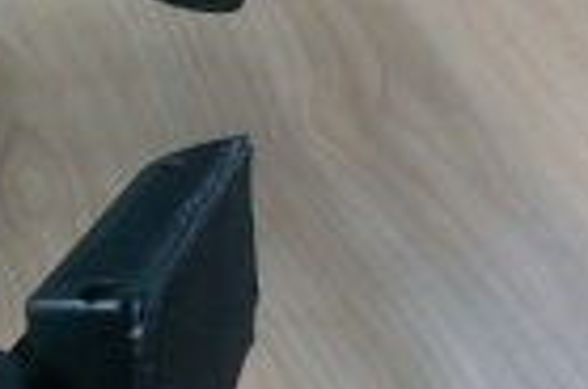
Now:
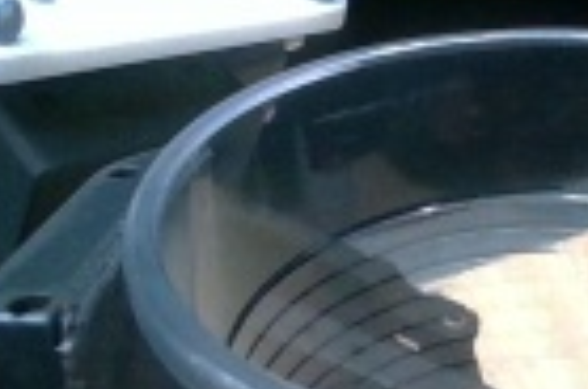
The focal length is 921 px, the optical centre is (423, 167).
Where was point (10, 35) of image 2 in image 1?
out of view
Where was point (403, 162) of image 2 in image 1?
out of view
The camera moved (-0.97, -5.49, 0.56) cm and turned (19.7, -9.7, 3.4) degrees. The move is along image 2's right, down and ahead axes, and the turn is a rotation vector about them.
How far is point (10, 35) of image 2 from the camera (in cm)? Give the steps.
Same point in image 1: out of view, so can't triangulate
Estimated depth: about 13.2 cm
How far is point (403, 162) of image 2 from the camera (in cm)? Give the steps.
Same point in image 1: out of view, so can't triangulate
Estimated depth: about 13.8 cm
